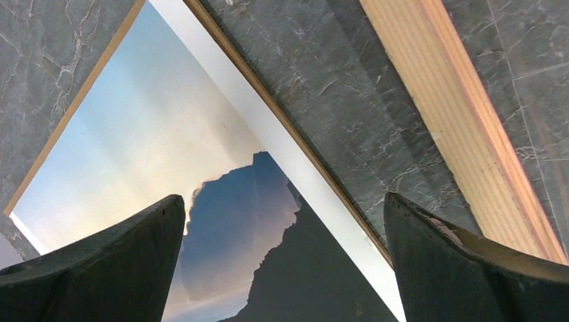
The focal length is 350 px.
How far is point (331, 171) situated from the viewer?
0.539 ft

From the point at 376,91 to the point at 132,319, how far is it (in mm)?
116

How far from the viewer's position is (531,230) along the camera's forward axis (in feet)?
0.434

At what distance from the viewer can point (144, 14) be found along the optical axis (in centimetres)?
16.8

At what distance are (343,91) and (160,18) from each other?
9.5cm

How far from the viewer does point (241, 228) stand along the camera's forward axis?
204mm

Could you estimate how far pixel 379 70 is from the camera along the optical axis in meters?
0.136

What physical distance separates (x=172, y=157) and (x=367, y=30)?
129 millimetres

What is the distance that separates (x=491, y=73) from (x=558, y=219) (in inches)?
2.50

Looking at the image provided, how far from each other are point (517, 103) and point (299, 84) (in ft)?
0.273

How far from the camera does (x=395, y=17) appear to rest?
0.123 metres

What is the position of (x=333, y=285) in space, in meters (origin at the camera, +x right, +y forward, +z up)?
(0.027, 0.192, -0.069)

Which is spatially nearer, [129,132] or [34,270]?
[34,270]

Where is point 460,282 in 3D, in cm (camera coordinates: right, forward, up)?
(4.2, 8.3, -2.9)

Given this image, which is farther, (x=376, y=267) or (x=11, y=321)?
(x=376, y=267)

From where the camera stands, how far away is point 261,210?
191 mm

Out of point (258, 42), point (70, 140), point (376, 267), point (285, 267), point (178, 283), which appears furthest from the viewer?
point (178, 283)

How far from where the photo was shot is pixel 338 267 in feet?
0.607

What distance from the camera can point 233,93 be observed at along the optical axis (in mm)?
166

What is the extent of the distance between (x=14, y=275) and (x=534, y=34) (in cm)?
15.6

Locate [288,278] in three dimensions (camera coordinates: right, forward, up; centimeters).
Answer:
(0.2, 20.4, -6.9)

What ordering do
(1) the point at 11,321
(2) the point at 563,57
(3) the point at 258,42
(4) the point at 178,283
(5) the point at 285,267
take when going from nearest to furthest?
(1) the point at 11,321
(2) the point at 563,57
(3) the point at 258,42
(5) the point at 285,267
(4) the point at 178,283
